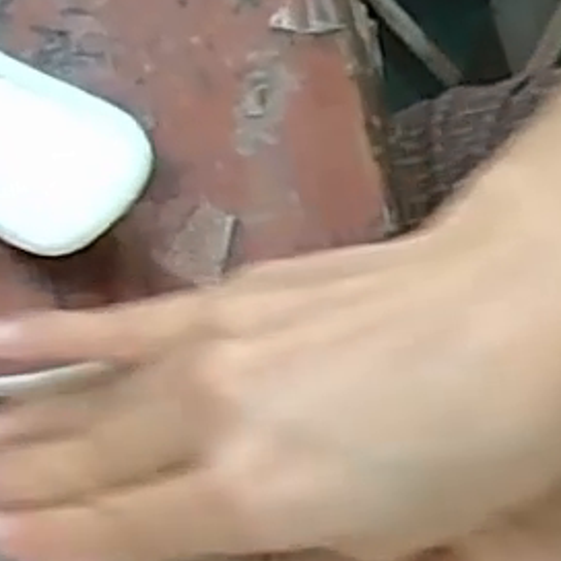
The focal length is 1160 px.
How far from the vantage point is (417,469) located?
239 mm

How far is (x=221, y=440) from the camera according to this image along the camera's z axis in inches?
9.46

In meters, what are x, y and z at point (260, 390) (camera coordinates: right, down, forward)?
(-0.004, 0.023, 0.241)

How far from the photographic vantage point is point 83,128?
0.349 meters

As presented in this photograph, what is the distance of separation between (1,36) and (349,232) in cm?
13.8

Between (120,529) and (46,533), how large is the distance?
25 millimetres

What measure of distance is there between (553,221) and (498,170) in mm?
20

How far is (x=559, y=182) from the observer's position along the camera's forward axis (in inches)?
10.35

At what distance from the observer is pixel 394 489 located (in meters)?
0.239

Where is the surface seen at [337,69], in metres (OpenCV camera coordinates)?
(0.019, -0.073, 0.399)

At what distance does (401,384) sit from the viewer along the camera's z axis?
0.242 meters

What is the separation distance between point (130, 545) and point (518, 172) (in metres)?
0.121

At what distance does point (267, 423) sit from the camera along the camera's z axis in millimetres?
238

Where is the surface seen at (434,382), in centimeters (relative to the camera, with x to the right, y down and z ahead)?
(3.1, 2.1, 24.2)

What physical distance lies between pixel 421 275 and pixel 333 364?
29 mm

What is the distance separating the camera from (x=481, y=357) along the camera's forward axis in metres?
0.244

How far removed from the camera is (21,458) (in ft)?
0.946
